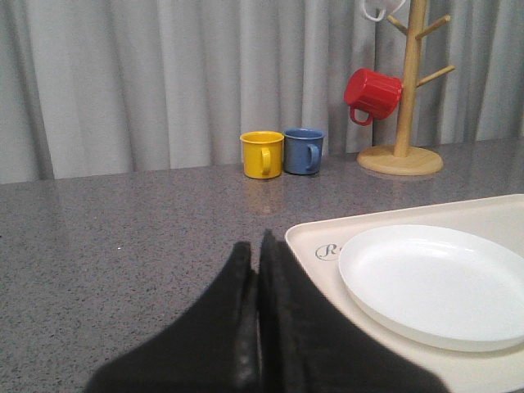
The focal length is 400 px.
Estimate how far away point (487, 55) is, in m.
0.83
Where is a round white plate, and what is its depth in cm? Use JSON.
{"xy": [444, 286], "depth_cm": 39.3}
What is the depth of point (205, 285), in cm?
40.7
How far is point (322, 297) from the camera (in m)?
0.09
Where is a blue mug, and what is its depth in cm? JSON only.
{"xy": [303, 142], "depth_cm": 68.6}
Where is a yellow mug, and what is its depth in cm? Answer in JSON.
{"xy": [263, 145], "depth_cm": 66.5}
